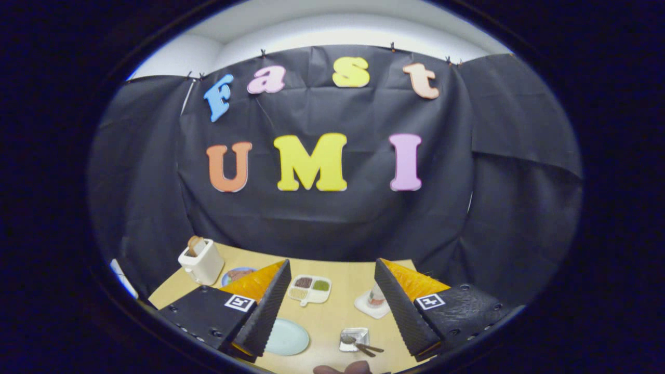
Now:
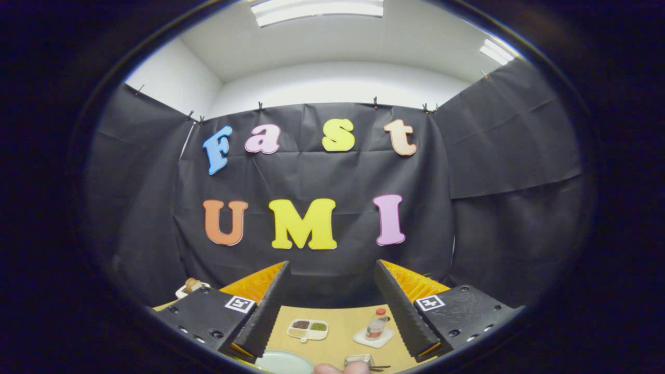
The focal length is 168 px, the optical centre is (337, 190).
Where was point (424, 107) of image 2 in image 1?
[447, 59]
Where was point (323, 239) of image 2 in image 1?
[332, 179]
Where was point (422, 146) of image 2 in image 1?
[445, 93]
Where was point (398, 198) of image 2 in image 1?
[417, 140]
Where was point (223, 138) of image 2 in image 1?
[224, 86]
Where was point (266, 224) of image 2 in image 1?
[272, 164]
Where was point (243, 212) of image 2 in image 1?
[247, 153]
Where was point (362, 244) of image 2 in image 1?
[375, 187]
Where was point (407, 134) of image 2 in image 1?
[429, 78]
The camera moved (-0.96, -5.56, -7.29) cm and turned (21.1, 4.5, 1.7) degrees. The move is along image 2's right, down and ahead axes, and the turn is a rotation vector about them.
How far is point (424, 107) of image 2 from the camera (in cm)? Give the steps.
In image 1: (447, 59)
Lens distortion: too large to triangulate
Depth by eye: about 106.4 cm
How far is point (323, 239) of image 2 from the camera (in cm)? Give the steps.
In image 1: (332, 179)
Lens distortion: too large to triangulate
Depth by eye: about 81.3 cm
